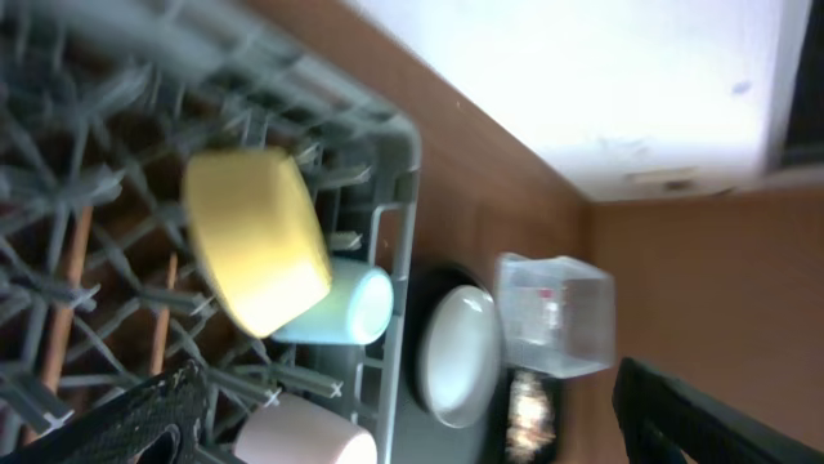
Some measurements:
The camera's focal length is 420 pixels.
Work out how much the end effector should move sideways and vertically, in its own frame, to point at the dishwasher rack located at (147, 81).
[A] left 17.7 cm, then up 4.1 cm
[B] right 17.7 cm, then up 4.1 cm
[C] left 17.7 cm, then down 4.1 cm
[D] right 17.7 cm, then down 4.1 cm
A

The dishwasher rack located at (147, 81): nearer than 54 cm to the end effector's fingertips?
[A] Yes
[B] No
A

